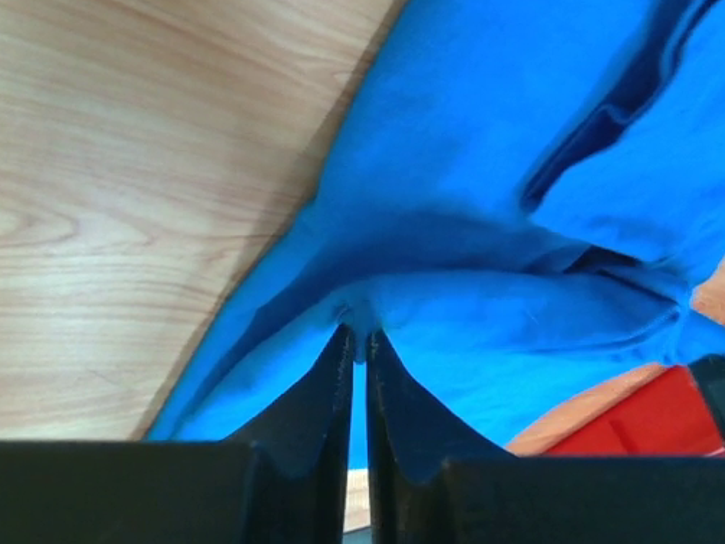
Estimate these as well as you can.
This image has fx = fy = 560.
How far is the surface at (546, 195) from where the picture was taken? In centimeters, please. 17.1 cm
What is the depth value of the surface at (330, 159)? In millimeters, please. 140 mm
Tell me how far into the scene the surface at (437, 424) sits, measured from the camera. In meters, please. 0.084 m
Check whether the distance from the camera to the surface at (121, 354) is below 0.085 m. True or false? false
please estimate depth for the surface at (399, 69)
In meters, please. 0.124 m
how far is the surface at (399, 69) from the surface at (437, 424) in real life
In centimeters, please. 7.9 cm
